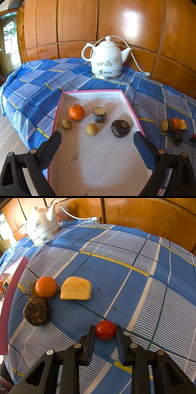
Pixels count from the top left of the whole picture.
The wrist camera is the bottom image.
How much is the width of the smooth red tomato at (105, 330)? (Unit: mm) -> 26 millimeters or so.
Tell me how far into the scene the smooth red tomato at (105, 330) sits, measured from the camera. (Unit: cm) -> 10.6 centimeters from the camera.
